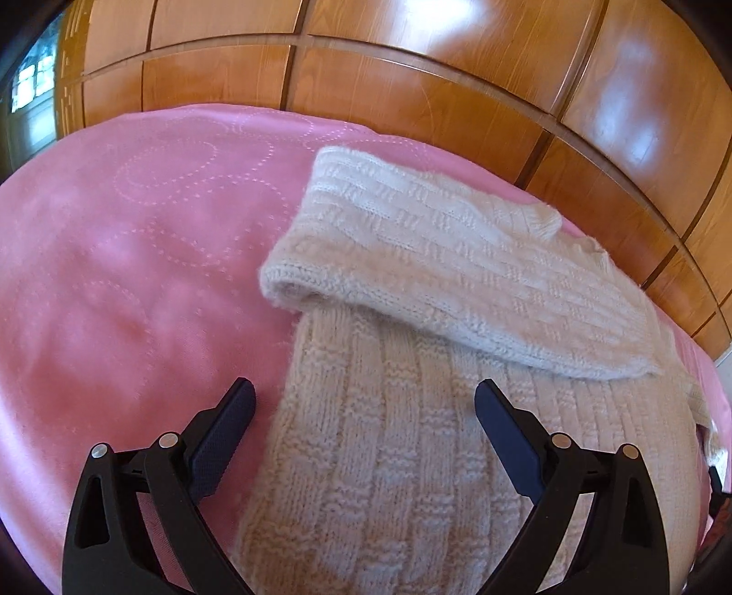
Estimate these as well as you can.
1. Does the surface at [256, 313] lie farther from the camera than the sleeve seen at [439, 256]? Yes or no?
No.
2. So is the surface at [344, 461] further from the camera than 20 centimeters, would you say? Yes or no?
No.
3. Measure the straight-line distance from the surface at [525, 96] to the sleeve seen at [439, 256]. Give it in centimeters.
34.3 centimeters.
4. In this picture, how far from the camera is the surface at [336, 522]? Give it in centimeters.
7.9 centimeters.
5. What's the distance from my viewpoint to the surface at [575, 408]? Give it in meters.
0.128 meters.
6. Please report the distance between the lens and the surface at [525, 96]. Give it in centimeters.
27.2 centimeters.
